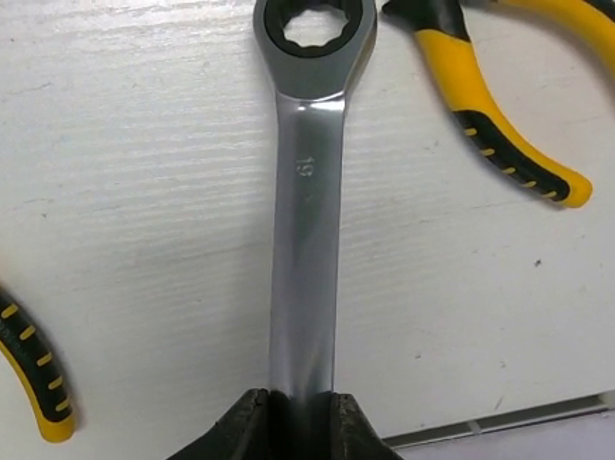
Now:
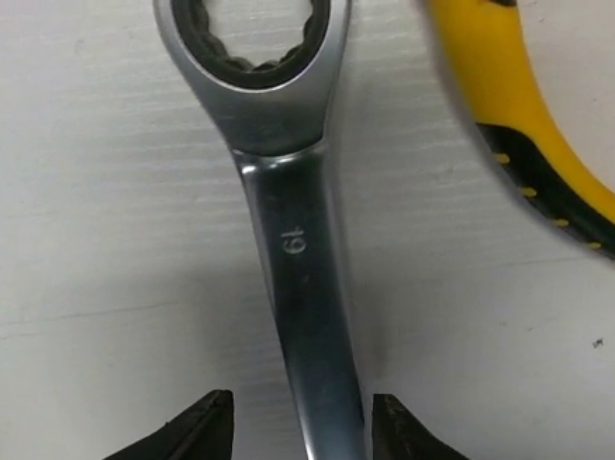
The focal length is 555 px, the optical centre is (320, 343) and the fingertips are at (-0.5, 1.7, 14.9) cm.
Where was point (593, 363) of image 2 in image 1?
[534, 279]
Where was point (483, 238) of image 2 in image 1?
[458, 189]
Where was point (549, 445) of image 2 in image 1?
[513, 347]
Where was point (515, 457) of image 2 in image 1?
[490, 361]
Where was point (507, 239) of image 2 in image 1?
[475, 189]
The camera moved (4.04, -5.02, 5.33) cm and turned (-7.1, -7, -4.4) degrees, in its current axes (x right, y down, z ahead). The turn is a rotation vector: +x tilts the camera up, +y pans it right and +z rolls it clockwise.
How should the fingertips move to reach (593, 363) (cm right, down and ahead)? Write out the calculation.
In image 1: (534, 279)
Lens distortion: small
Without the rotation = (534, 279) rotated by (7.1, 7, 4.4) degrees = (629, 223)
Shift in y = 223 - 363 = -140 px
Pixels from centre = 223 - 343 = -120 px
Depth = (focal length * move down - pixels from centre * move ahead) / shift = (555 * (-5.02) - (-120) * 5.33) / (-140) = (-2786.1 - (-639.6)) / (-140) = -2146.5 / (-140) = 15.3 cm
Right of the camera = (x - centre x) * depth / focal length = (593 - 320) * 15.3 / 555 = 7.5 cm
Down from the camera = (y - centre y) * depth / focal length = (363 - 343) * 15.3 / 555 = 0.6 cm
Offset = (right, down, depth) - fingertips = (7.5, 0.6, 15.3) - (-0.5, 1.7, 14.9) = (8.0, -1.1, 0.4) cm
Between the fingers? no
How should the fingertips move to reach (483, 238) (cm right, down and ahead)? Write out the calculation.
In image 1: (458, 189)
Lens distortion: small
Without the rotation = (458, 189) rotated by (7.1, 7, 4.4) degrees = (556, 119)
Shift in y = 119 - 238 = -119 px
Pixels from centre = 119 - 343 = -224 px
Depth = (focal length * move down - pixels from centre * move ahead) / shift = (555 * (-5.02) - (-224) * 5.33) / (-119) = (-2786.1 - (-1193.92)) / (-119) = -1592.18 / (-119) = 13.4 cm
Right of the camera = (x - centre x) * depth / focal length = (483 - 320) * 13.4 / 555 = 3.9 cm
Down from the camera = (y - centre y) * depth / focal length = (238 - 343) * 13.4 / 555 = -2.5 cm
Offset = (right, down, depth) - fingertips = (3.9, -2.5, 13.4) - (-0.5, 1.7, 14.9) = (4.4, -4.2, -1.5) cm
Between the fingers? no
